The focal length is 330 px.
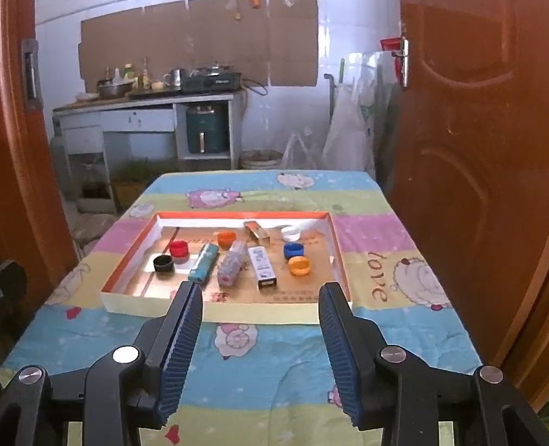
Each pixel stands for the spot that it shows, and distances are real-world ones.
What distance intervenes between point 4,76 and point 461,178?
944mm

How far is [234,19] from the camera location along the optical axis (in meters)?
1.950

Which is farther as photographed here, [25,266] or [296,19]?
[296,19]

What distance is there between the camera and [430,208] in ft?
3.145

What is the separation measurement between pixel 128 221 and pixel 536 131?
30.81 inches

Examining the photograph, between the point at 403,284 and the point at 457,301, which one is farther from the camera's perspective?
the point at 457,301

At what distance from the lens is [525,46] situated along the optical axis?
428mm

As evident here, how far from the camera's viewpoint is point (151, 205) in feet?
2.180

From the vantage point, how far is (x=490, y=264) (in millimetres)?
633

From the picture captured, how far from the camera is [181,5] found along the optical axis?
189.8 cm

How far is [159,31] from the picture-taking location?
1.979 metres

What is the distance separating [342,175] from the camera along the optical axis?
0.808 meters

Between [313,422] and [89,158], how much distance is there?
2.206 metres

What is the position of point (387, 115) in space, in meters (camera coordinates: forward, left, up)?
(1.719, -0.632, 0.589)

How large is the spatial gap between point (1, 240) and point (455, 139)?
3.174 feet

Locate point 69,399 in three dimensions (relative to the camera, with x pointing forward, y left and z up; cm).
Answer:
(6.3, 5.0, -4.5)

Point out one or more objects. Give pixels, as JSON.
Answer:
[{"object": "shallow cardboard tray", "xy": [337, 261]}, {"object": "clear small bottle", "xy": [230, 263]}]

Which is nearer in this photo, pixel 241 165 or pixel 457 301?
pixel 457 301
